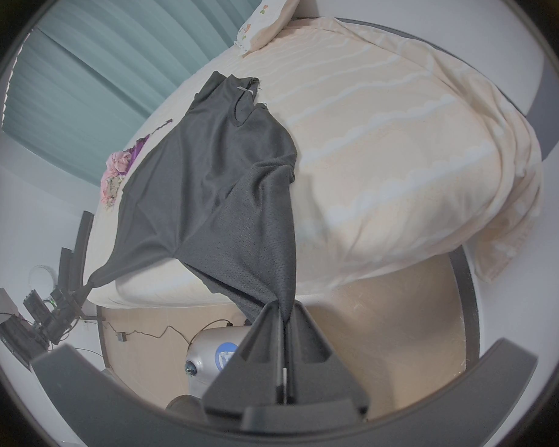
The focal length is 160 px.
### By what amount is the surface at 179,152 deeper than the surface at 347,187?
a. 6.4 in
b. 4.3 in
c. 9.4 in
a

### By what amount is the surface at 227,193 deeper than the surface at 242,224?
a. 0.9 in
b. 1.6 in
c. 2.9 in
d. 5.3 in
b

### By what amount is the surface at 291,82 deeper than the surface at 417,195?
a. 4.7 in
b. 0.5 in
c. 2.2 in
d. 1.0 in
a

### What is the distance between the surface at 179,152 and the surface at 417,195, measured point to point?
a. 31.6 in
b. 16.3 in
b

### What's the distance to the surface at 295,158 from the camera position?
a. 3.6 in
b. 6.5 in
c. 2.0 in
b

